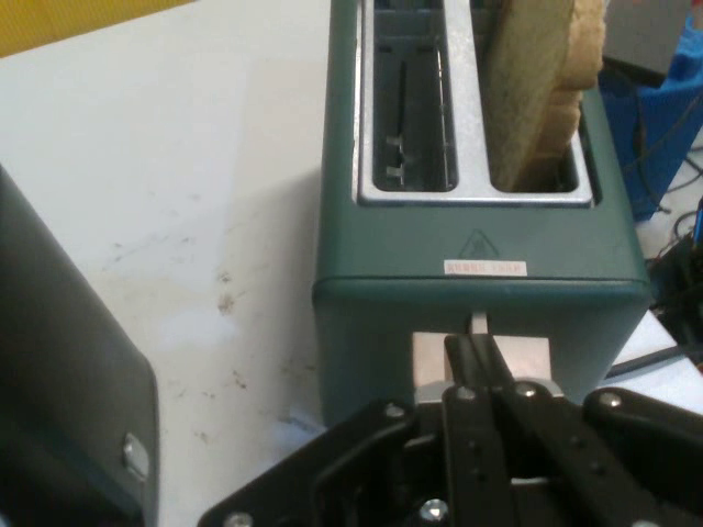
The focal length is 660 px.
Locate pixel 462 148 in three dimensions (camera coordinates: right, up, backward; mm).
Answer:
(47, 49, -284)

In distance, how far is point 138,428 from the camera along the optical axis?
33.9 centimetres

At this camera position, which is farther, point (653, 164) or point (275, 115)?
point (653, 164)

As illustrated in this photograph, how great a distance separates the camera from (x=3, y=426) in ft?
0.72

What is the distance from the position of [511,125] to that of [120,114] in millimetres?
332

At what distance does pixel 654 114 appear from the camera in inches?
36.56

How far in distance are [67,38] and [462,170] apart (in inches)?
17.69

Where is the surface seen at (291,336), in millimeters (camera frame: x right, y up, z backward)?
(-38, -46, -412)

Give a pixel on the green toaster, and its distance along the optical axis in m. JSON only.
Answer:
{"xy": [472, 253], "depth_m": 0.254}

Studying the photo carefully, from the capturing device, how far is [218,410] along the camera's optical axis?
0.38 metres

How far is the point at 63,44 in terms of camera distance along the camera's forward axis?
577 millimetres

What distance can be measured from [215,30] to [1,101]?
0.605 ft

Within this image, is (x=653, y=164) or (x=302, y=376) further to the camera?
(x=653, y=164)

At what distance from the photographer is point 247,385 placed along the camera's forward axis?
1.288ft

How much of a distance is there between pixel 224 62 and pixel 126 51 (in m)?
0.09

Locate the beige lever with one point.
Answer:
[434,362]

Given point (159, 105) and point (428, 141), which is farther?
point (159, 105)

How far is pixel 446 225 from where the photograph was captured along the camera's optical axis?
261mm

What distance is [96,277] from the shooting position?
0.44 metres
